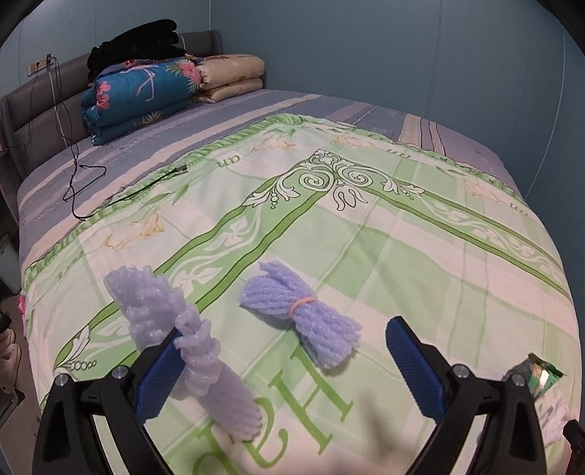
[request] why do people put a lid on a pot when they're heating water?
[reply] it traps the heat so the water boils faster.
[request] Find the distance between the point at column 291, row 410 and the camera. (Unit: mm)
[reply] Roughly 158 mm.
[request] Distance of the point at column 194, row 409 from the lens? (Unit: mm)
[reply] Close to 150 mm.
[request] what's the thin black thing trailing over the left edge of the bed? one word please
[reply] cable
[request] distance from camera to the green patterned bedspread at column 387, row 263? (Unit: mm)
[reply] Its depth is about 285 mm.
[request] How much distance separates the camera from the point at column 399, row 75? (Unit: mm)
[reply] Roughly 1119 mm from the viewpoint.
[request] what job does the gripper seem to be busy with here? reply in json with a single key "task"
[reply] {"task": "handling or tidying purple cloths on a bed"}
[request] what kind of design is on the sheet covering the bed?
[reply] it has green bands with white swirly scrollwork and a leafy border.
